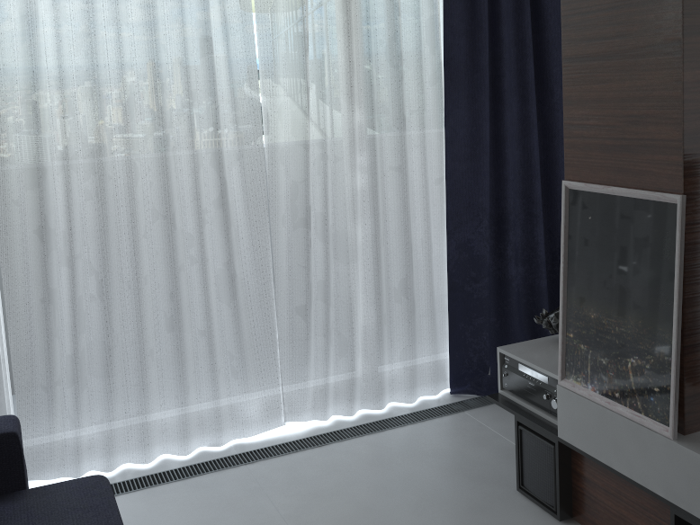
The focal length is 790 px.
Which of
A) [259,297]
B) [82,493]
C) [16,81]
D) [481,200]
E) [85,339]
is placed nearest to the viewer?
[82,493]

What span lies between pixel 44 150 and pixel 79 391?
100 cm

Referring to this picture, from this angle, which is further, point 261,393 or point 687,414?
point 261,393

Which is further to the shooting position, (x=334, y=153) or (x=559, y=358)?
(x=334, y=153)

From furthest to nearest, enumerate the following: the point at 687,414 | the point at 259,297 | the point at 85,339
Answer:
the point at 259,297 → the point at 85,339 → the point at 687,414

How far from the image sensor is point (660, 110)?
2.24 meters

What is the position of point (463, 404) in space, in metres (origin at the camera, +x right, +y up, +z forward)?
(0.55, -0.68, 3.94)

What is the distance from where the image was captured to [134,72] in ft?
10.5

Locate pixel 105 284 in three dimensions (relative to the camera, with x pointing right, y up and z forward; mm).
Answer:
(-996, -89, 3234)

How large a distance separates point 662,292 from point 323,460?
5.51 ft

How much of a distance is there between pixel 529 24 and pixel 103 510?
2847 mm

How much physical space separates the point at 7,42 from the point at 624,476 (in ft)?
8.75

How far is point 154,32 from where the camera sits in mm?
3115

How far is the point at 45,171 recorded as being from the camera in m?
3.05

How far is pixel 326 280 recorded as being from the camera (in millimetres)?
3667

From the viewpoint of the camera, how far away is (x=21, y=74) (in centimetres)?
301

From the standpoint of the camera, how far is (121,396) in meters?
3.40

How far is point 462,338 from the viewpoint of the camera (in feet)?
13.3

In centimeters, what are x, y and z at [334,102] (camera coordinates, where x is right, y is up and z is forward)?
(-7, 73, 358)

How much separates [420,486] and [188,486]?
927 mm

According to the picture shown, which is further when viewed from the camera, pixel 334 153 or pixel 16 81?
pixel 334 153

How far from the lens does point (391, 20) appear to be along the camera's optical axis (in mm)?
3550

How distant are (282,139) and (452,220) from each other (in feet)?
3.13
